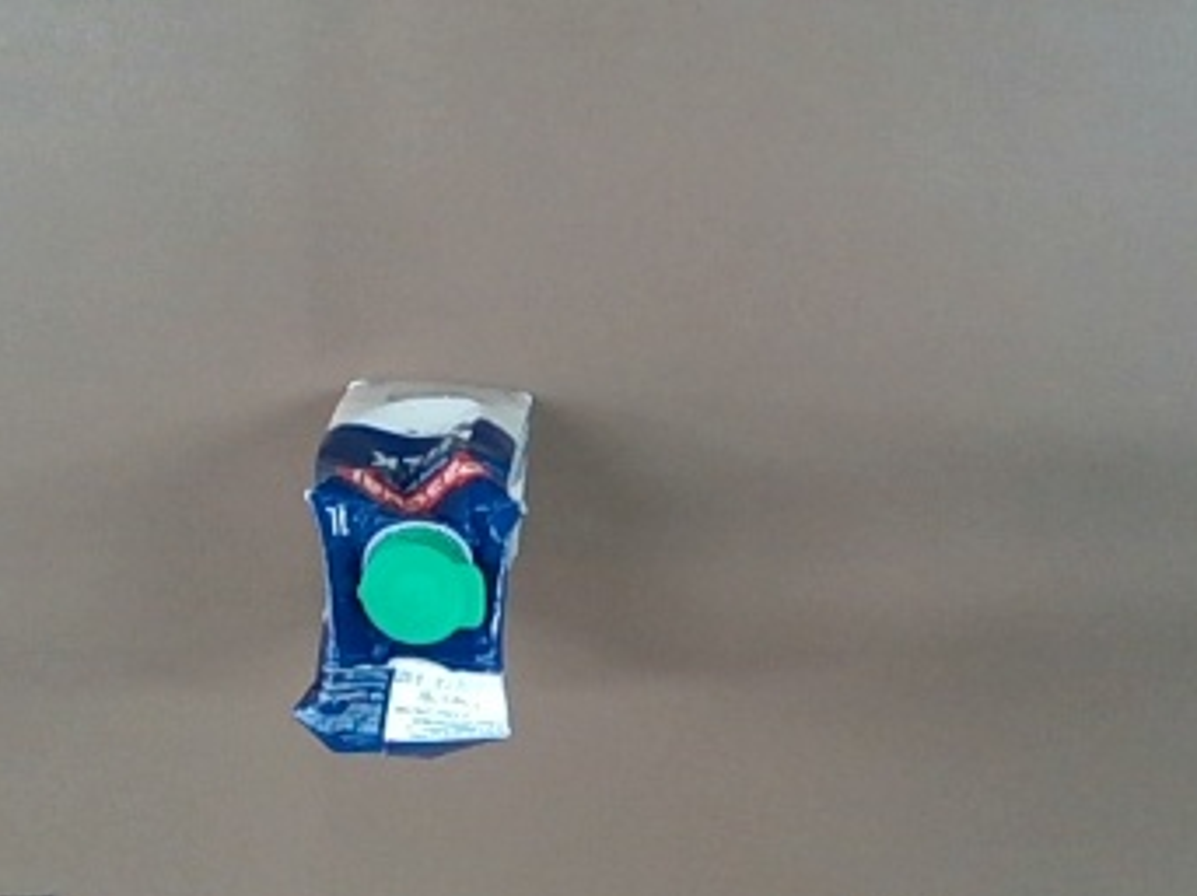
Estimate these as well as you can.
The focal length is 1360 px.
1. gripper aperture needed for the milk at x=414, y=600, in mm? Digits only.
52
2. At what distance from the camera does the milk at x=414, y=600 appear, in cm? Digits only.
37.4
